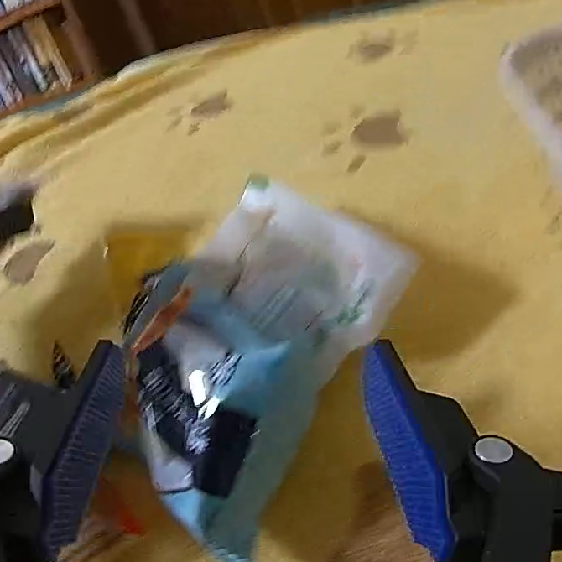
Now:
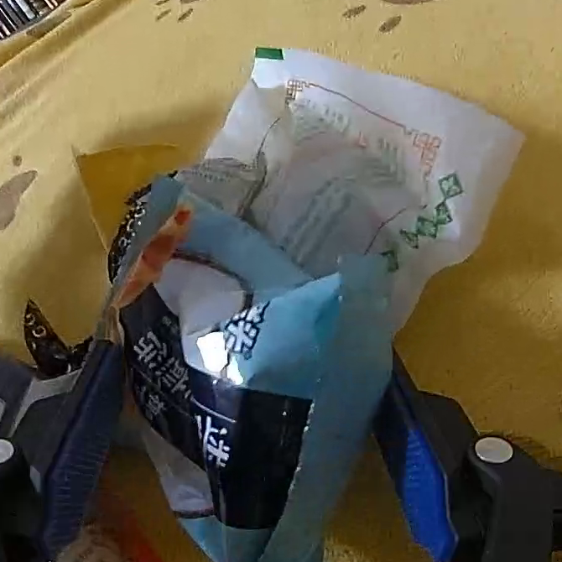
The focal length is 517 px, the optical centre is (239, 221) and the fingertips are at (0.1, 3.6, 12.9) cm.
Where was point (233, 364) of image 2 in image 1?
[213, 392]
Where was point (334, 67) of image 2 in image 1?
[301, 203]
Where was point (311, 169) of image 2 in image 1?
[275, 273]
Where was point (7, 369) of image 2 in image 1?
[30, 389]
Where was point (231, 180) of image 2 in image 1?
[218, 273]
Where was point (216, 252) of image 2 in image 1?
[209, 320]
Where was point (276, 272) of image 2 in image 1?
[248, 337]
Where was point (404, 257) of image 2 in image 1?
[330, 336]
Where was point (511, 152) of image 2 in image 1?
[408, 273]
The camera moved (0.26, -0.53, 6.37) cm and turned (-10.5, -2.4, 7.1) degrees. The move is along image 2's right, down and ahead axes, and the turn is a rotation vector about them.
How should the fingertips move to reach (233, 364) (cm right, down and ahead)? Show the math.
Same point in image 1: (213, 392)
Lens distortion: small
Without the rotation = (213, 392) rotated by (10.5, 2.4, -7.1) degrees = (250, 292)
Shift in y = 292 - 364 = -72 px
Pixels from centre = 292 - 221 = 71 px
Depth = (focal length * move down - pixels from centre * move ahead) / shift = (517 * (-0.53) - 71 * 6.37) / (-72) = (-274.01 - 452.27) / (-72) = -726.28 / (-72) = 10.1 cm
Right of the camera = (x - centre x) * depth / focal length = (233 - 239) * 10.1 / 517 = -0.1 cm
Down from the camera = (y - centre y) * depth / focal length = (364 - 221) * 10.1 / 517 = 2.8 cm
Offset = (right, down, depth) - fingertips = (-0.1, 2.8, 10.1) - (0.1, 3.6, 12.9) = (-0.2, -0.8, -2.8) cm
Would closing now pinch that exact spot? maybe
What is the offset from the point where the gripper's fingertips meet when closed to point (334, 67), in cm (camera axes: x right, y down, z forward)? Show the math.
Same point in image 1: (301, 203)
Lens distortion: too large to triangulate
Depth: about 15.7 cm
Right of the camera: about 3.0 cm
Down from the camera: about -4.9 cm
Offset = (right, down, depth) - fingertips = (3.0, -4.9, 15.7) - (0.1, 3.6, 12.9) = (2.9, -8.5, 2.8) cm
Would closing now pinch that exact spot? no
